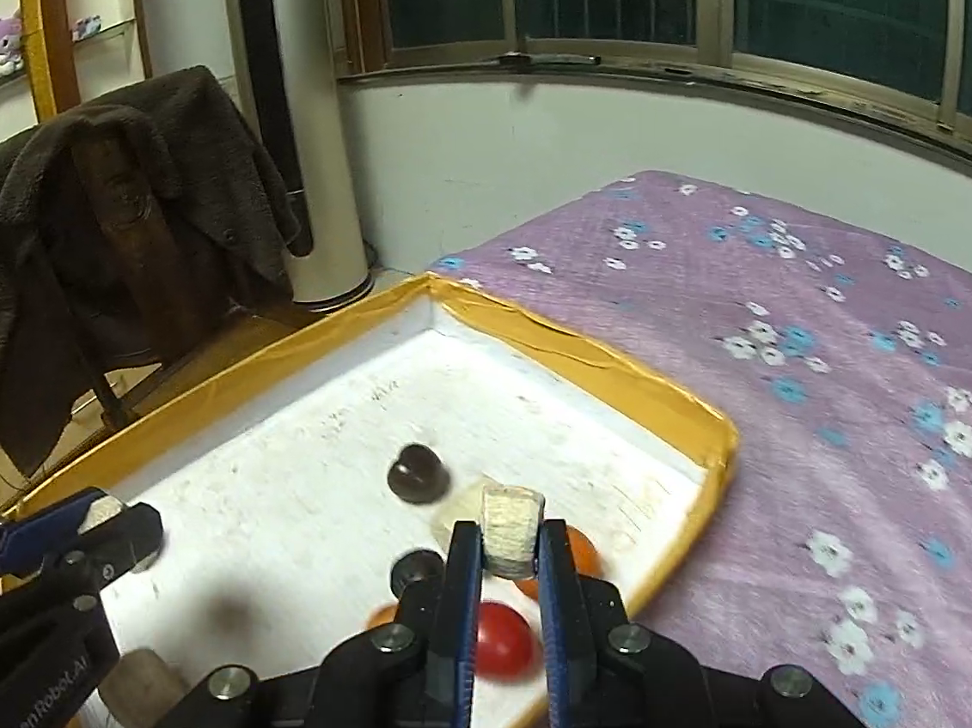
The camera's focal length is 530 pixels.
ok so the cloth and the small beige chunk, which one is further away from the camera in this shot -> the cloth
Estimate the actual length of the small beige chunk. (Unit: centimetres) A rough figure will do. Say it as you would aloud. -> two centimetres
